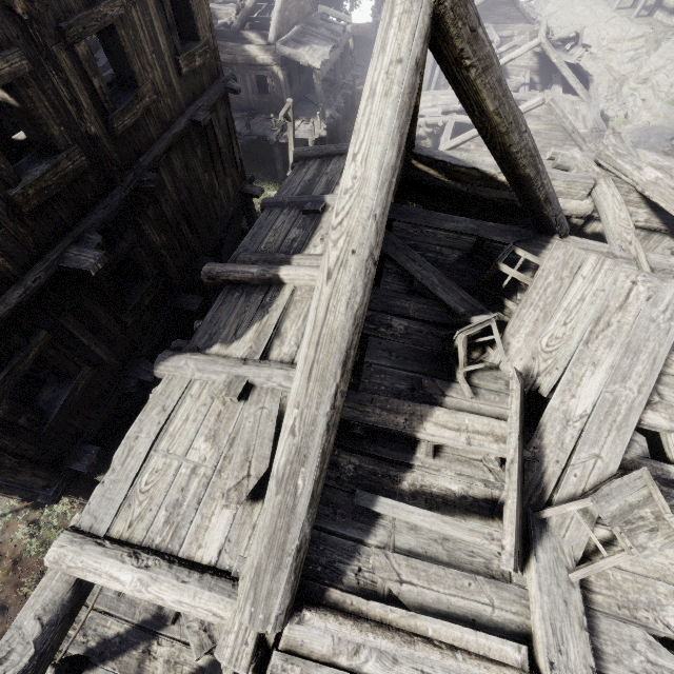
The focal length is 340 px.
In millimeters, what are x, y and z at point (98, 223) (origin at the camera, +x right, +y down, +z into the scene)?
(-3970, -1884, 5609)

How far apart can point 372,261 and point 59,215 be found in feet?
17.1

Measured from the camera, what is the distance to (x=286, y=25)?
747 inches

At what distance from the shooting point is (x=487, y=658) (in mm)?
2721

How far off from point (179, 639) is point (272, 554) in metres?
4.23

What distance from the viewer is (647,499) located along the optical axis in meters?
2.97

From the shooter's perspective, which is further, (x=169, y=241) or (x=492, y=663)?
(x=169, y=241)

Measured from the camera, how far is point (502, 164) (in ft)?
14.4

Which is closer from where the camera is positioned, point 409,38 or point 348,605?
point 409,38

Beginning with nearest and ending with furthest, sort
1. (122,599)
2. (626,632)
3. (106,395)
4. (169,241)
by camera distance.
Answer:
(626,632) < (122,599) < (106,395) < (169,241)

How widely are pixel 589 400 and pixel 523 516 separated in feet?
4.56

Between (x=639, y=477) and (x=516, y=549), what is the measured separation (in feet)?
4.45

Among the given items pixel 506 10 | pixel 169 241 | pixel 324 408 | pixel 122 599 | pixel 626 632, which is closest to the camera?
pixel 324 408

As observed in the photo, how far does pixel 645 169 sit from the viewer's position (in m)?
6.80

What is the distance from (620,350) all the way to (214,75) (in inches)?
388

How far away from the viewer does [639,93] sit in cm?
3002

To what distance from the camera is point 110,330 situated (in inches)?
255

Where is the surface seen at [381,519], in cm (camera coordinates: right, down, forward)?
(45, 186, 343)

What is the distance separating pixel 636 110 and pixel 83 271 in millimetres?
44214

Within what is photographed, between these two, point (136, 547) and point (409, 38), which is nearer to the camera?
point (409, 38)

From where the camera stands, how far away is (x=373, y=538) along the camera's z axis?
333 cm

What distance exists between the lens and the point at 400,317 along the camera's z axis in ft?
15.0

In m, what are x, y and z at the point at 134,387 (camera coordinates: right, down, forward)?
(-4.16, 1.03, 6.91)
